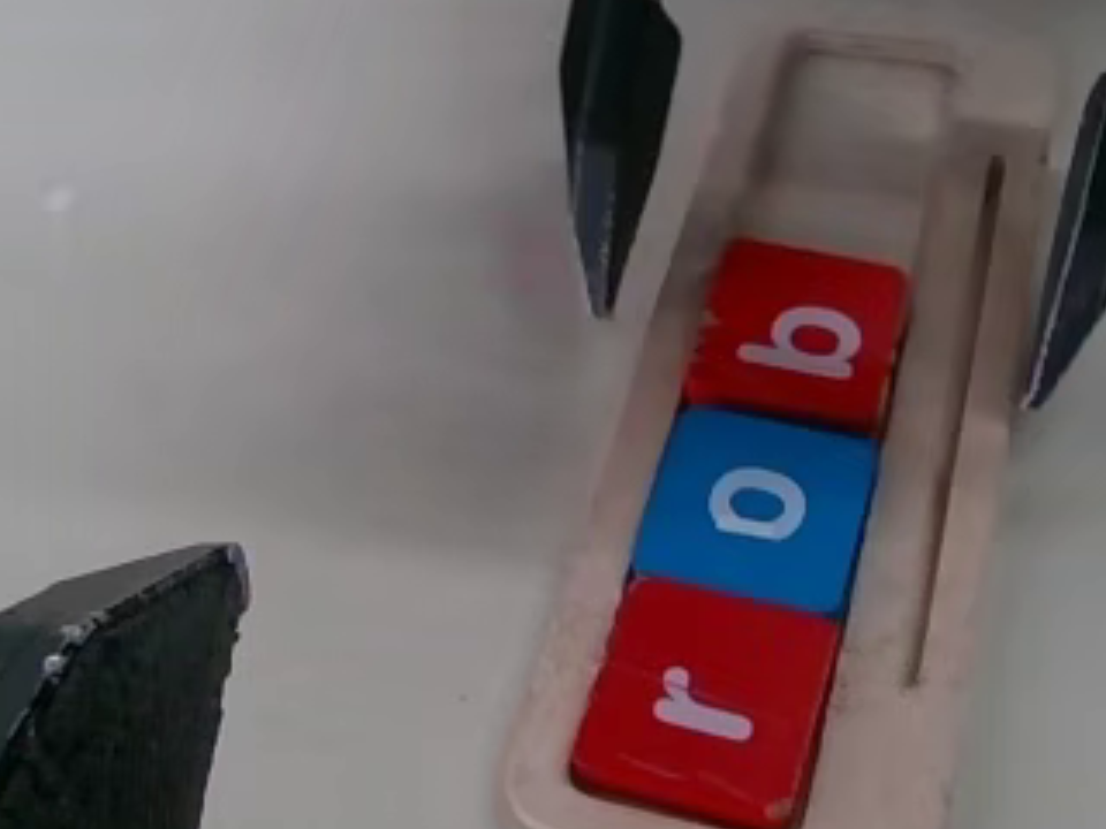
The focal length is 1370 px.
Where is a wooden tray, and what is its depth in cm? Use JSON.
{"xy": [851, 150], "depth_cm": 24.3}
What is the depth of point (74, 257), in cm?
24.6
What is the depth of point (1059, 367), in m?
0.202
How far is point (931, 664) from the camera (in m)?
0.190
